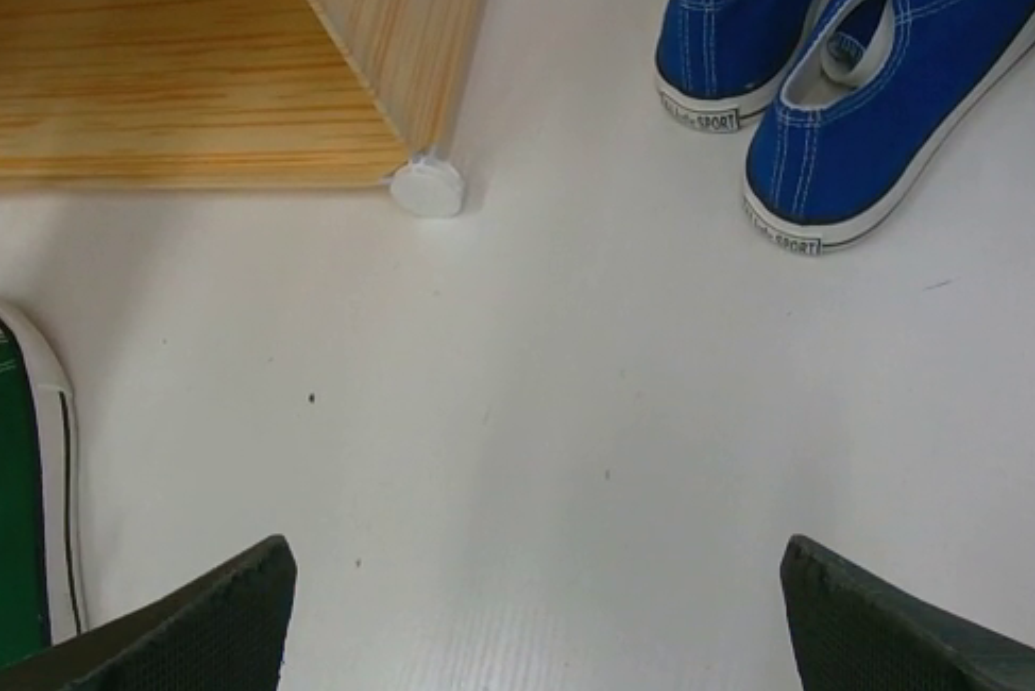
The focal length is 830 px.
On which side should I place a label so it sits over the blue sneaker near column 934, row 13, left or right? right
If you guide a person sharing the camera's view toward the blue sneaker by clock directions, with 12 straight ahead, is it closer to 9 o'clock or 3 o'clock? 3 o'clock
